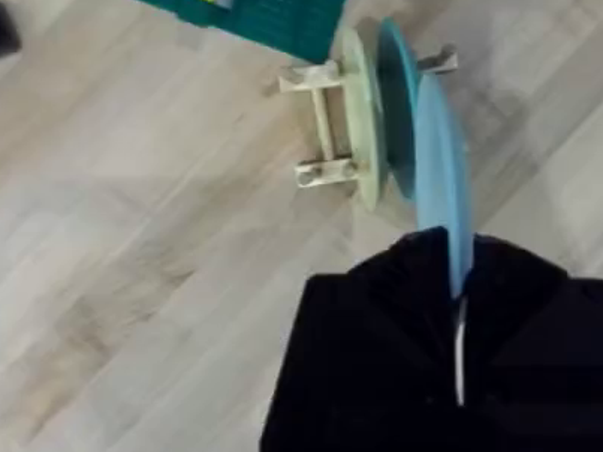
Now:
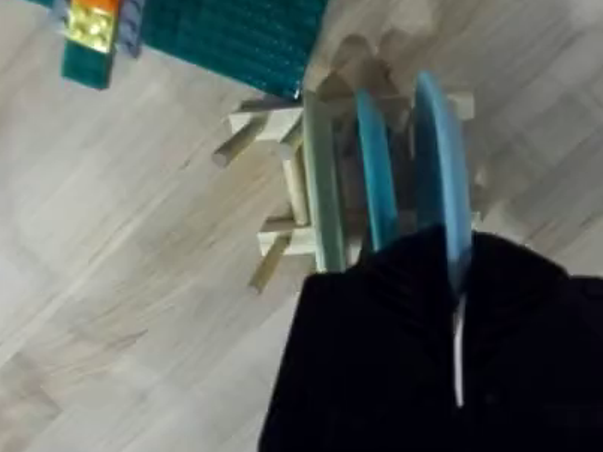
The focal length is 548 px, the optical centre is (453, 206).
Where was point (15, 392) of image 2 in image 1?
[70, 340]
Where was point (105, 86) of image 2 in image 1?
[206, 25]
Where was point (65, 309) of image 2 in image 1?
[127, 252]
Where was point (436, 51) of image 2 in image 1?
[426, 26]
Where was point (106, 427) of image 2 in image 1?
[151, 370]
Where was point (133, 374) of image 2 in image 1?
[181, 314]
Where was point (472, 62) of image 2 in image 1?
[452, 32]
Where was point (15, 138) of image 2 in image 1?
[106, 103]
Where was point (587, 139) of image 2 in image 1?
[540, 87]
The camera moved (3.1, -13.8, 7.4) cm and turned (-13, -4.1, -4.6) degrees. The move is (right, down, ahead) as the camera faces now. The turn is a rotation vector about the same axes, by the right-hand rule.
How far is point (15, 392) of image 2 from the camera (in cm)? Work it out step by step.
Match in image 1: (70, 340)
Lens distortion: small
With the camera's turn undone = (70, 340) rotated by (13, 4.1, 4.6) degrees = (129, 183)
Parallax in y = 183 - 392 = -209 px
Pixels from centre = 183 - 206 = -23 px
Depth = (focal length * move down - pixels from centre * move ahead) / parallax = (548 * (-13.8) - (-23) * 7.4) / (-209) = (-7562.4 - (-170.2)) / (-209) = -7392.2 / (-209) = 35.4 cm
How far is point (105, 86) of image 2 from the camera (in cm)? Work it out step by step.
Match in image 1: (206, 25)
Lens distortion: small
With the camera's turn undone = (206, 25) rotated by (13, 4.1, 4.6) degrees = (249, -139)
Parallax in y = -139 - 86 = -225 px
Pixels from centre = -139 - 206 = -345 px
Depth = (focal length * move down - pixels from centre * move ahead) / parallax = (548 * (-13.8) - (-345) * 7.4) / (-225) = (-7562.4 - (-2553)) / (-225) = -5009.4 / (-225) = 22.3 cm
